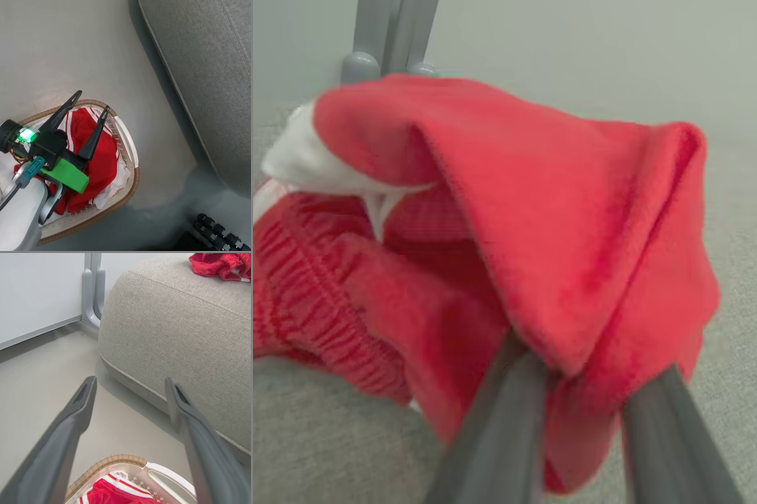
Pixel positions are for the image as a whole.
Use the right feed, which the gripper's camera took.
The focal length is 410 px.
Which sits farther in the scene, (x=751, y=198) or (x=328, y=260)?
(x=751, y=198)

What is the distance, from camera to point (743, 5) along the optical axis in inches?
21.44

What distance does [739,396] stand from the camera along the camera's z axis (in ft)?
0.58

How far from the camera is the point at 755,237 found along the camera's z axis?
268 mm

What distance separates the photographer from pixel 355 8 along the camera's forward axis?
44.8 centimetres

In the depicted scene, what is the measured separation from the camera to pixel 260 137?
210 millimetres

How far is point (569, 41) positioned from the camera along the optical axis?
21.29 inches

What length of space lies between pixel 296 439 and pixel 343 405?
15 millimetres

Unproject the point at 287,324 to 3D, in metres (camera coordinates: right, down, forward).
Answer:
(-0.058, 0.019, 0.120)

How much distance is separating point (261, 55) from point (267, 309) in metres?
0.45

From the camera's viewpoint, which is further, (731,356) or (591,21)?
(591,21)

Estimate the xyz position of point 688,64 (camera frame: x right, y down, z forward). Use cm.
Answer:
(29.6, -30.4, 61.6)

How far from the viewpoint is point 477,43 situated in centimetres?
51.6

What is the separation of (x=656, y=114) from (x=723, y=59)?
0.449ft

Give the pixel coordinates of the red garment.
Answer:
[533, 210]

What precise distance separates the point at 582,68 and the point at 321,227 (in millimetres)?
560

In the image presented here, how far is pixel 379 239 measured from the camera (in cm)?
11.2

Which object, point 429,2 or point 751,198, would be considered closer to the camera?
point 751,198
